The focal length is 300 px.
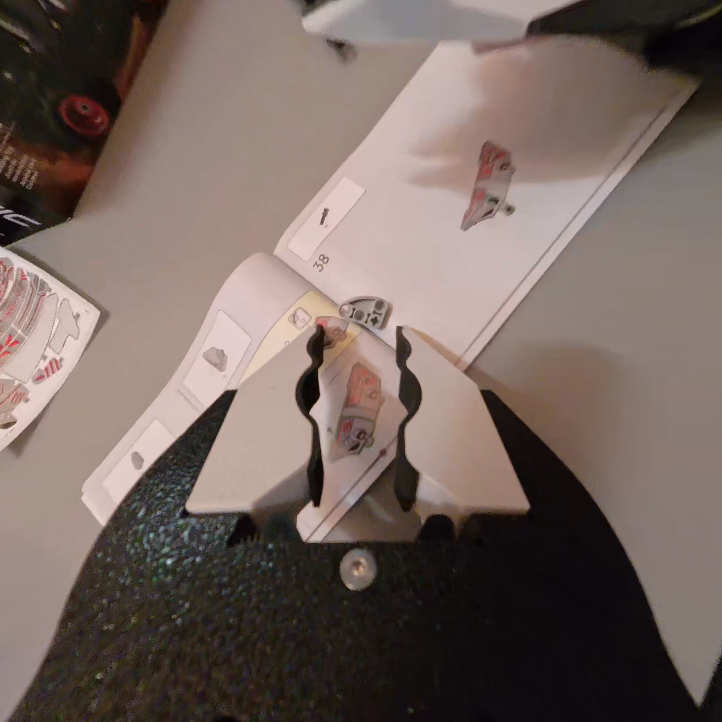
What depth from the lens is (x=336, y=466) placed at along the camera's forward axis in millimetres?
158

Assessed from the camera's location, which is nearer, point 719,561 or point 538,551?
point 538,551

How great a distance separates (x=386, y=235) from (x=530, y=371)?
105mm

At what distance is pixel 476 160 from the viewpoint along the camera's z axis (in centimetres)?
16.6

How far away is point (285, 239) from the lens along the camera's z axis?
0.593 ft

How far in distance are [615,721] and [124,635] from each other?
2.58 inches

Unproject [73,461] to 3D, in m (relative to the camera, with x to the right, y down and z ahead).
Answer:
(-0.182, 0.064, 0.192)

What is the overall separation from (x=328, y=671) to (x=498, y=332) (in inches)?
5.90

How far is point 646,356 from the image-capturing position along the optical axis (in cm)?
14.3

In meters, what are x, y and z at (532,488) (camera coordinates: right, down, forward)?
(0.038, 0.028, 0.067)

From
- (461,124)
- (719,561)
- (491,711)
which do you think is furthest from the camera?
(461,124)

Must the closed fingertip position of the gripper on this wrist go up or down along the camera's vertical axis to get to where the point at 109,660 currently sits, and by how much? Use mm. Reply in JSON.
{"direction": "down", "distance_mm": 55}

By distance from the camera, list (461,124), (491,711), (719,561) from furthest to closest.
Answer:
(461,124) > (719,561) > (491,711)

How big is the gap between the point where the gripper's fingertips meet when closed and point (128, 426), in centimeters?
15.8

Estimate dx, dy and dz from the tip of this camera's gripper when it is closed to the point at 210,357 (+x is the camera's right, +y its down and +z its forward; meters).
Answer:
(-0.088, 0.012, 0.026)

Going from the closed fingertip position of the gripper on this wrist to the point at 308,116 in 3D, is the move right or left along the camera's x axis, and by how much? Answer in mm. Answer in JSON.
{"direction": "left", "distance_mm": 32}

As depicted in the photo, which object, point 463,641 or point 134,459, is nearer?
point 463,641

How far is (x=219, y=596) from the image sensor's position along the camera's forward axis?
0.153 ft

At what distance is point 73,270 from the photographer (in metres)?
0.21

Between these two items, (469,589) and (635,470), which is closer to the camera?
(469,589)

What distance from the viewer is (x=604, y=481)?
0.464 ft

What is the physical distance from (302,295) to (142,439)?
0.13 meters

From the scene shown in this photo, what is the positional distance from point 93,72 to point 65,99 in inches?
1.04

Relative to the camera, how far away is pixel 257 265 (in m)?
0.17

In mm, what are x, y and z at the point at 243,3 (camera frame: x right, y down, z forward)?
(-79, -241, 204)

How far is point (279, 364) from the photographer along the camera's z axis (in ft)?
0.35

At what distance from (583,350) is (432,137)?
0.14m
